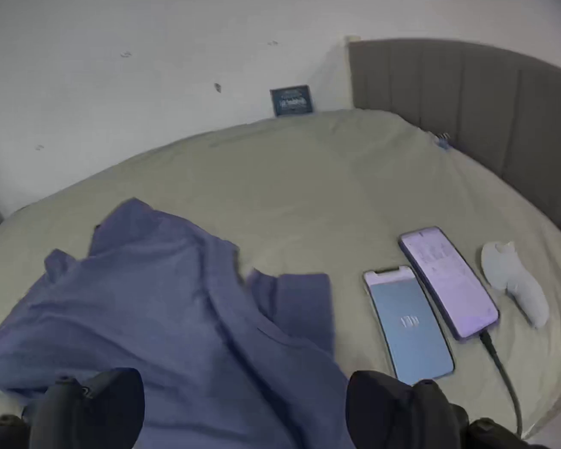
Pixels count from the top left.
camera proximity point <425, 351> vs point <329, 286> = point <425, 351>
camera proximity point <421, 363> vs point <154, 327> = point <421, 363>
camera proximity point <335, 151> vs point <170, 67> = point <335, 151>
point <432, 328> depth estimate = 21.6 centimetres
